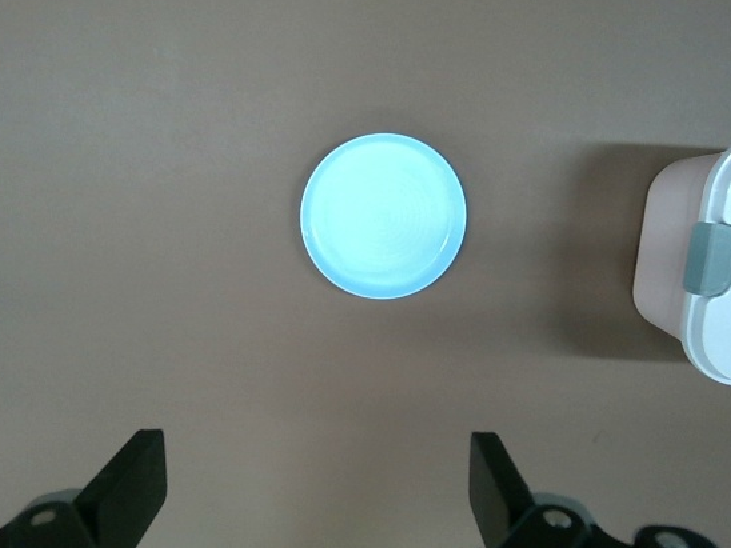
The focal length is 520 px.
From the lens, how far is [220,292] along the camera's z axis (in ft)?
1.99

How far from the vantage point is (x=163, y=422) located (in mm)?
633

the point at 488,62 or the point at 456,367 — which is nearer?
the point at 488,62

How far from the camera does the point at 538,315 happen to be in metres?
0.63

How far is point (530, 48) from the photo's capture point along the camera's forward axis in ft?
1.88

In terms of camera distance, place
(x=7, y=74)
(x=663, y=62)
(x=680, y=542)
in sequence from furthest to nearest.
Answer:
(x=663, y=62), (x=7, y=74), (x=680, y=542)

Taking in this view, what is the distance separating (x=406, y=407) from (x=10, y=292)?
494mm

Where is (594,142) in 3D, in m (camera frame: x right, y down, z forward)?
(0.262, -0.152, 0.597)

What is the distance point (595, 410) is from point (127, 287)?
23.41 inches

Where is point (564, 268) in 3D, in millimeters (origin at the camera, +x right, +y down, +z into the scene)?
(238, -7, 623)

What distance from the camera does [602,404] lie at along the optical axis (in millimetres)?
659

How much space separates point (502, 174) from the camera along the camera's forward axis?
599 mm

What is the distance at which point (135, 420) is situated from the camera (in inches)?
24.85

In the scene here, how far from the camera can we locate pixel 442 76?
22.60 inches

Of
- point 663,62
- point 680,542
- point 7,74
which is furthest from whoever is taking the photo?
point 663,62

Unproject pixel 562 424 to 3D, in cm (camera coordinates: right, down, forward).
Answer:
(24.8, 19.0, 66.2)

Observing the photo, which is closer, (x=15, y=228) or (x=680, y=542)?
(x=680, y=542)

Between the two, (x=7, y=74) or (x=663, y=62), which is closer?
(x=7, y=74)

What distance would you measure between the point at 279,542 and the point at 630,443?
0.47 meters

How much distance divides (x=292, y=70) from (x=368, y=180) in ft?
0.48

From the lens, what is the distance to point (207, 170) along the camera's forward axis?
579 millimetres

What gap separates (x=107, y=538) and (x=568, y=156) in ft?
1.96

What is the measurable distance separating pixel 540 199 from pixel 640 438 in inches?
13.31
